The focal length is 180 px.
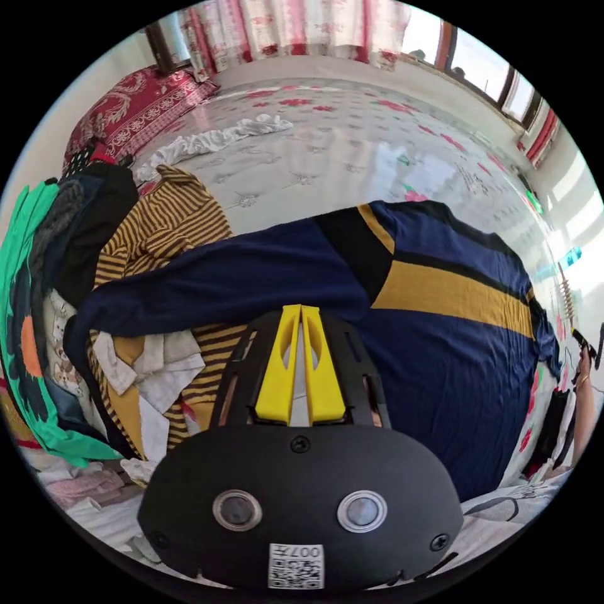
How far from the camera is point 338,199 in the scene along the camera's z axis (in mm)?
279

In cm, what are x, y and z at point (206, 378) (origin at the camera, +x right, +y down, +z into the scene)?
(-13.1, 9.6, 20.4)

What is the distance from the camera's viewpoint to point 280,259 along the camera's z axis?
243mm

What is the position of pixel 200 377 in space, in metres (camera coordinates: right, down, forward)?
(-0.141, 0.095, 0.205)

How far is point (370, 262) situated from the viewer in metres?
0.241

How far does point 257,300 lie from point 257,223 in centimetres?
13.8

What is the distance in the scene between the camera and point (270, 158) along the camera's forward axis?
0.322 metres

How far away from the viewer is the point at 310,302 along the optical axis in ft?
0.739

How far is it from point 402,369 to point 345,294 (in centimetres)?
13.1

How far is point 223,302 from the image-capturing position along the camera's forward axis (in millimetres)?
218

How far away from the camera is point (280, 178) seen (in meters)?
0.298

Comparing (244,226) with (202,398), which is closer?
(202,398)

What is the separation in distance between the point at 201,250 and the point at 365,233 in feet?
0.828

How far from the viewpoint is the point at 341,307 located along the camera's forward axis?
0.227 metres

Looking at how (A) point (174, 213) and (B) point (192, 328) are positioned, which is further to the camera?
(A) point (174, 213)

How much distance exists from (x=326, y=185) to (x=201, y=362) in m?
0.365

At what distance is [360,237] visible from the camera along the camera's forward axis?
0.250 metres

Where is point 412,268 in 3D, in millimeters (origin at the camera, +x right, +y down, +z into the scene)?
(167, -60, 239)

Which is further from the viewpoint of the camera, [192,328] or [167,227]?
[167,227]

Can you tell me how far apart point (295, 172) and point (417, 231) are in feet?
0.866

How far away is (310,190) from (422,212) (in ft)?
0.711
